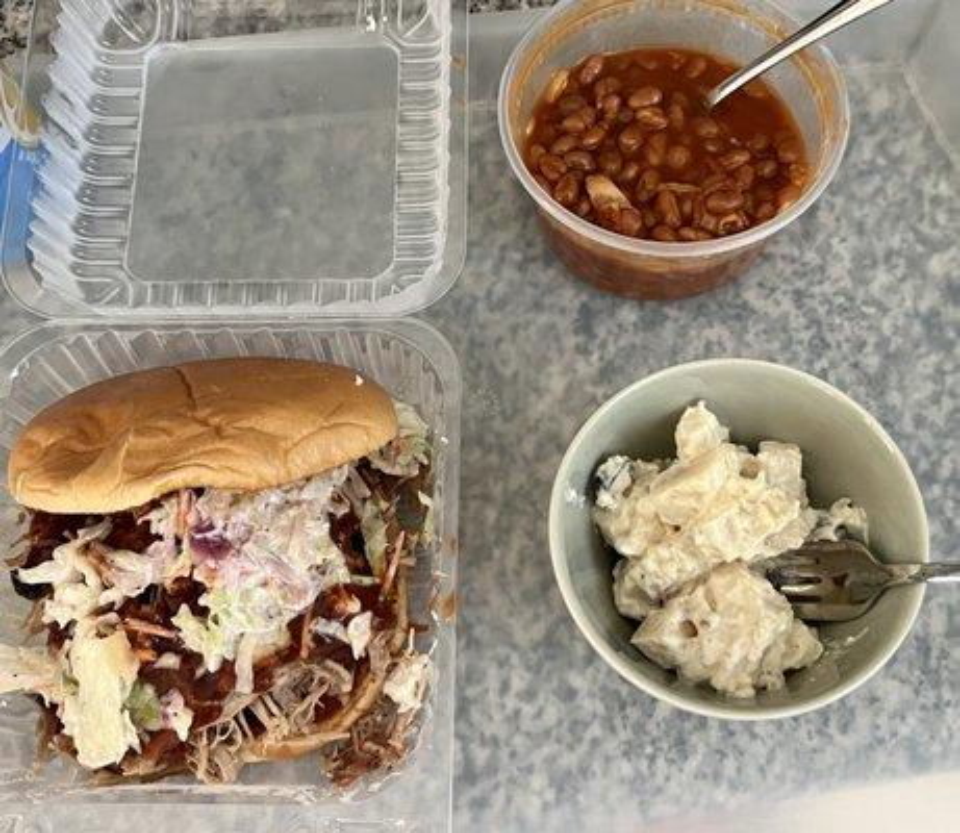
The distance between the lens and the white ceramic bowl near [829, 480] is twenty-two inches.
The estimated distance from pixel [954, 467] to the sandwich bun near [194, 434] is ten inches.
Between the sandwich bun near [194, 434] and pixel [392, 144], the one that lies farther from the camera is pixel [392, 144].
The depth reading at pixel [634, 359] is twenty-five inches.
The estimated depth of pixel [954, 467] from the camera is twenty-four inches.
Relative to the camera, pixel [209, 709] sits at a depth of twenty-one inches.
